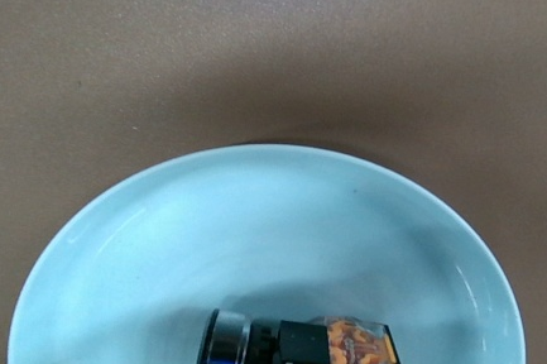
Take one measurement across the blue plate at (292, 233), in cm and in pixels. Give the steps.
Physical size ≈ 17.8 cm
Opposite edges: (10, 331), (522, 331)
Size in pixels = 522 - 10 = 512 px
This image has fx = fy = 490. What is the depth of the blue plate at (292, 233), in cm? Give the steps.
Depth = focal length * physical size / size in pixels = 490 * 17.8 / 512 = 17.0 cm
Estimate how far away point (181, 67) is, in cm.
16.0
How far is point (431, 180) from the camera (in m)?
0.177
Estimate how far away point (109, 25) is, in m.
0.155
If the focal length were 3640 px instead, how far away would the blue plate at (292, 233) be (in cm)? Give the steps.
Depth = focal length * physical size / size in pixels = 3640 * 17.8 / 512 = 126.5 cm
